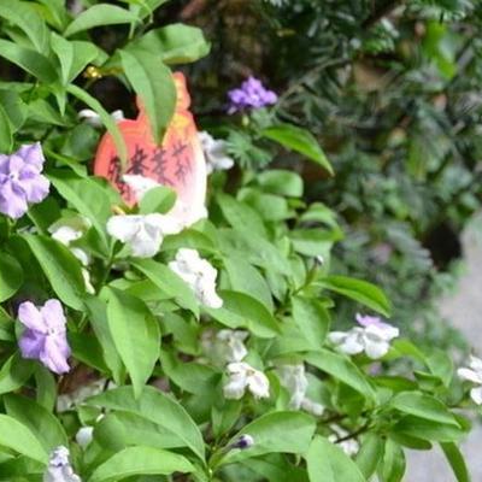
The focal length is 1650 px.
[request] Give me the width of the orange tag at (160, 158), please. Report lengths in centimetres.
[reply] Approximately 6.4 centimetres.
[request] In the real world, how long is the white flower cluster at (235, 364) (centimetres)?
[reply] Approximately 4.4 centimetres.
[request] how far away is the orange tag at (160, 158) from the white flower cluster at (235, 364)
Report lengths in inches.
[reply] Approximately 6.6 inches.
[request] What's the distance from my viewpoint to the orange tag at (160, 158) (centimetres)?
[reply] Approximately 105.0 centimetres.
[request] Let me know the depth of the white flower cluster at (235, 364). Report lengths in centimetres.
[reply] Approximately 94.2 centimetres.
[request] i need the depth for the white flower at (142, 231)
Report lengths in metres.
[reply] Approximately 0.915 metres.
